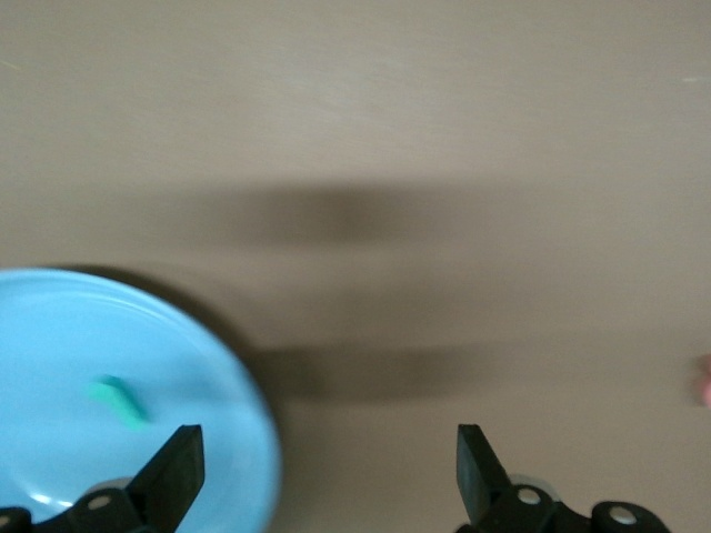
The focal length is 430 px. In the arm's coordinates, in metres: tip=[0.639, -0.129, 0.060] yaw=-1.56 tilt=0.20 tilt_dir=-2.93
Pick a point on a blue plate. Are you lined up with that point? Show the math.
Blue plate: pixel (74, 328)
Spot straight below the gripper: (334, 354)
Offset right in the picture ~ -0.126 m
Offset up in the picture ~ 0.023 m
Picture right, in the arm's axes = (cos(yaw), sin(yaw)) = (cos(-1.56), sin(-1.56)) = (0.011, -1.000)
Picture up, in the arm's axes = (-sin(yaw), cos(yaw)) = (1.000, 0.011)
Move = offset right * picture right + offset up * picture up = -0.126 * (0.011, -1.000) + 0.023 * (1.000, 0.011) = (0.022, 0.126) m
Target = tip + move = (0.639, -0.129) + (0.022, 0.126) = (0.661, -0.003) m
Distance to move = sqrt(0.022**2 + 0.126**2) = 0.128 m
Lined up (within 0.02 m)? 0.128 >= 0.02, so no
